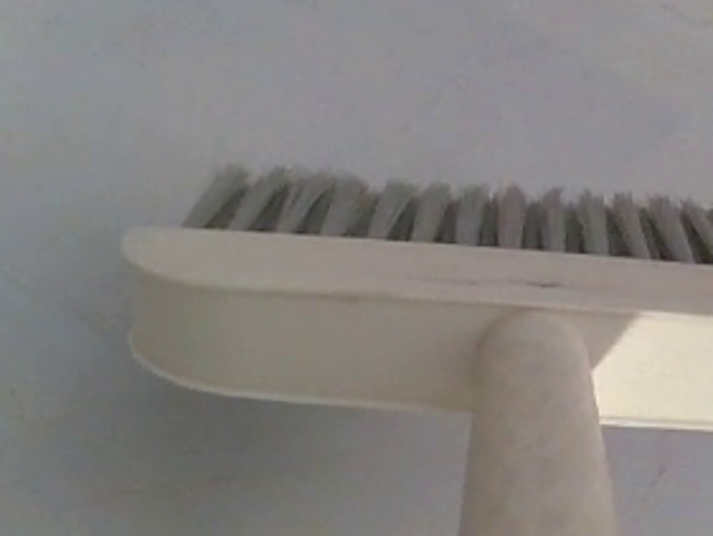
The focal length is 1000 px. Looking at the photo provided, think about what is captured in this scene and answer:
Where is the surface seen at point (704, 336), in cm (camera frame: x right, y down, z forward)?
(6.2, 1.2, 17.1)

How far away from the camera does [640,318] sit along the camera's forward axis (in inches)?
6.76

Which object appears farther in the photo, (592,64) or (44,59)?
(592,64)

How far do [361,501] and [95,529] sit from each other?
72mm

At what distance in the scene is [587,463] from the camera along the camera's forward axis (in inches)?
5.00

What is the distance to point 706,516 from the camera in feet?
1.120

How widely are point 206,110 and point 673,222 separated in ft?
0.527

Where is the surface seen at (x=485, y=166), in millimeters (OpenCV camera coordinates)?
(49, -38, 382)

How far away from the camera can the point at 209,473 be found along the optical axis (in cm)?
26.1

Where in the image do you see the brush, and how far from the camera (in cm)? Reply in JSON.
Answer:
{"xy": [516, 328], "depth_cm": 16.8}

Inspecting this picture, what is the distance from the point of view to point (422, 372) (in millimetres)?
182

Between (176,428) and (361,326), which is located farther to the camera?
(176,428)

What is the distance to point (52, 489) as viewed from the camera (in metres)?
0.240

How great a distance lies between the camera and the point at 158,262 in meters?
0.193

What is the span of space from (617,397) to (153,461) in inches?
4.97

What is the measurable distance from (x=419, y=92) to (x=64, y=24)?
0.127m

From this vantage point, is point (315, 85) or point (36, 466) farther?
point (315, 85)

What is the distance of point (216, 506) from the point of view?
0.840ft
